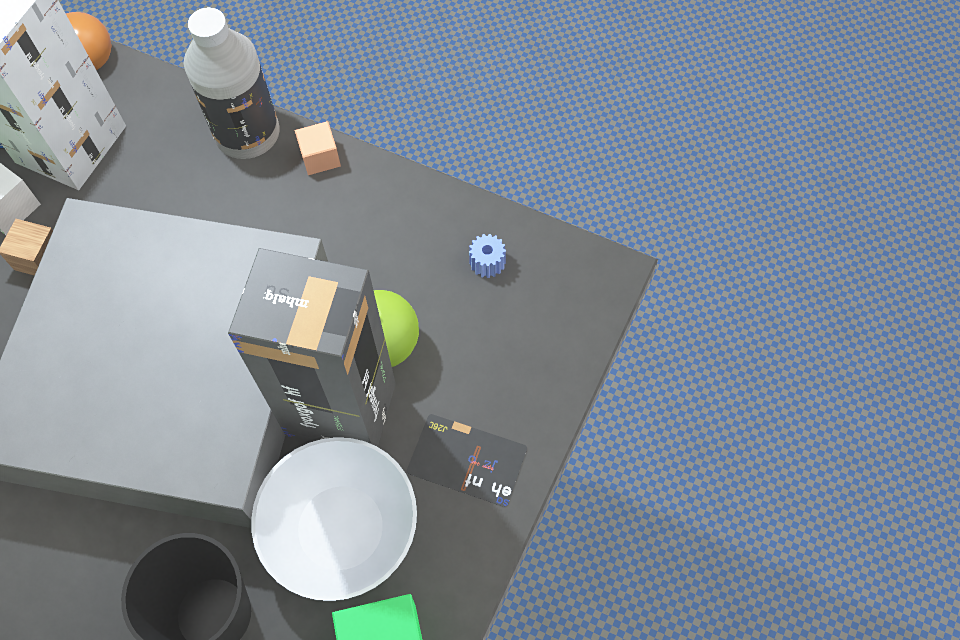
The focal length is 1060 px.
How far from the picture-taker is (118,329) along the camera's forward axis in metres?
0.843

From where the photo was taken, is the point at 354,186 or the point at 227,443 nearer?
the point at 227,443

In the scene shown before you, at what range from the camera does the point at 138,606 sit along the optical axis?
74.1cm

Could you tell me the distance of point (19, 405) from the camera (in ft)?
2.681

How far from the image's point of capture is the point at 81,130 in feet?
3.075

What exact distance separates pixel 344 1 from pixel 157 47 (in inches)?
14.45

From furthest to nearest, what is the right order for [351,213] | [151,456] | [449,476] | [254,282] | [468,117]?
[468,117] > [351,213] > [449,476] > [151,456] > [254,282]

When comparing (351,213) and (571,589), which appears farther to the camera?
(571,589)

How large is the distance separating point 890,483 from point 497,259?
1003mm

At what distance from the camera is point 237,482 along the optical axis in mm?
789

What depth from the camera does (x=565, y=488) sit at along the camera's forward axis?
5.378 feet

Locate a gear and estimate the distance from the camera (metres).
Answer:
(487, 255), 0.909 metres

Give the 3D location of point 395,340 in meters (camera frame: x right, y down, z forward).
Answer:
(-0.068, 0.016, 0.846)

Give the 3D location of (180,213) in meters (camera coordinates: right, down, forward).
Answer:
(-0.271, -0.096, 0.958)

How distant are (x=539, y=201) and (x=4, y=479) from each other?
1.171m

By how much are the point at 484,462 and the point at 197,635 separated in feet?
0.837

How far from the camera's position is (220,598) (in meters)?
0.808

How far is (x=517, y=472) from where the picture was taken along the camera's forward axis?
2.788ft

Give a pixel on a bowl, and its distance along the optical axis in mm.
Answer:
(334, 519), 833 mm
